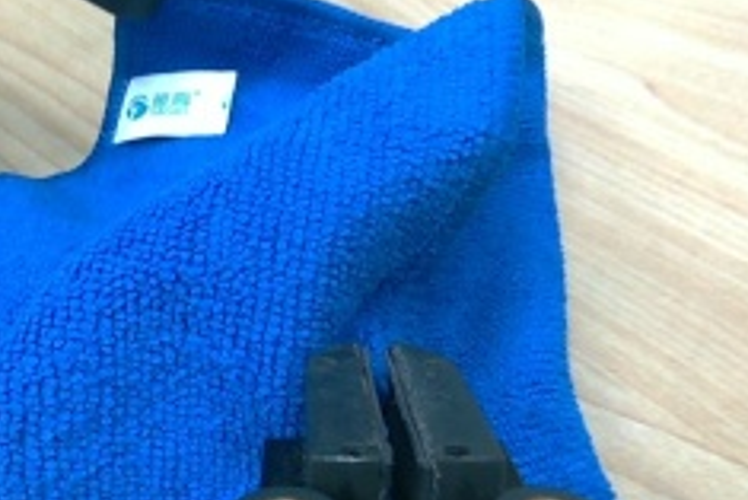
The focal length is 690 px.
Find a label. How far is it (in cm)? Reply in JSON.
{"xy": [176, 106], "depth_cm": 19.7}
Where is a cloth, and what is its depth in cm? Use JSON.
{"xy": [246, 310], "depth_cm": 11.2}
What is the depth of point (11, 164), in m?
0.217
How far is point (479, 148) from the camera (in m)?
0.130
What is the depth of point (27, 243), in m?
0.163
